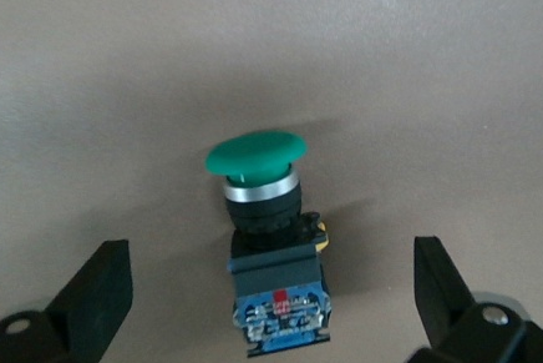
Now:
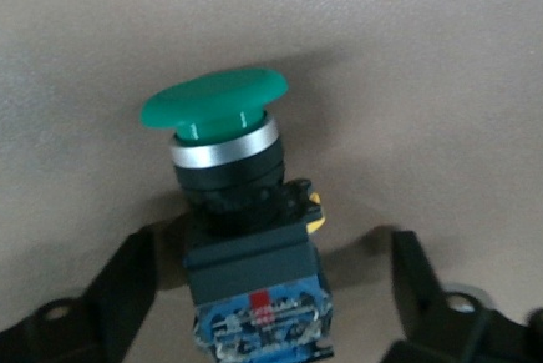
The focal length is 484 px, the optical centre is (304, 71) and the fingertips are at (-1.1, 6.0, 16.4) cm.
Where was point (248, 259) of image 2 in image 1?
[272, 268]
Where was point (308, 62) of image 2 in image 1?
[321, 128]
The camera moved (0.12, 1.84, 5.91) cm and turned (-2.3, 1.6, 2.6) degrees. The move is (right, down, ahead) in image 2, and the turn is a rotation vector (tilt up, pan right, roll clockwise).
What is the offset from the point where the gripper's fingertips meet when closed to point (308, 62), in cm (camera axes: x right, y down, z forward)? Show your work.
Match in image 1: (321, 128)
Lens distortion: small
With the camera's turn undone = (321, 128) rotated by (2.3, -1.6, -2.6) degrees = (310, 108)
Shift in y = 108 - 62 = 46 px
Pixels from centre = 108 - 71 = 37 px
Depth = (focal length * move down - pixels from centre * move ahead) / shift = (484 * 1.84 - 37 * 5.91) / 46 = (890.56 - 218.67) / 46 = 671.89 / 46 = 14.6 cm
Right of the camera = (x - centre x) * depth / focal length = (308 - 304) * 14.6 / 484 = 0.1 cm
Down from the camera = (y - centre y) * depth / focal length = (62 - 71) * 14.6 / 484 = -0.3 cm
From the fingertips = (right, down, depth) - fingertips = (0.1, -0.3, 14.6) - (-1.1, 6.0, 16.4) = (1.2, -6.3, -1.8) cm
Between the fingers? no
